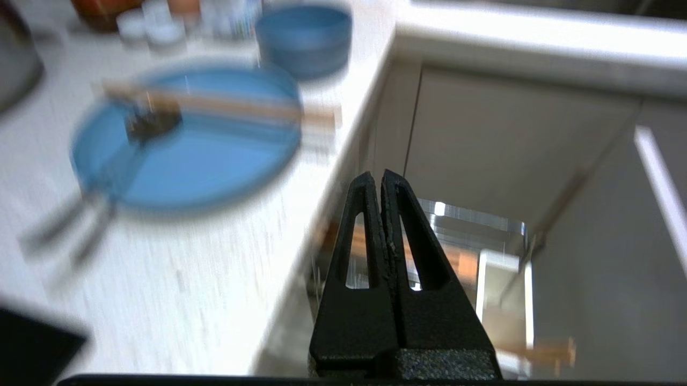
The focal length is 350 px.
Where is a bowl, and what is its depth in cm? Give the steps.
Position in the image: (313, 47)
Edge pixels: (258, 42), (350, 42)
Size in pixels = 350 - 258 = 92 px
Physical size: about 10.0 cm
Depth = focal length * physical size / size in pixels = 350 * 10.0 / 92 = 38.0 cm
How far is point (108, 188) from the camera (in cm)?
28.3
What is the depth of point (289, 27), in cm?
43.1
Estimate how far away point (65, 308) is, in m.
0.227
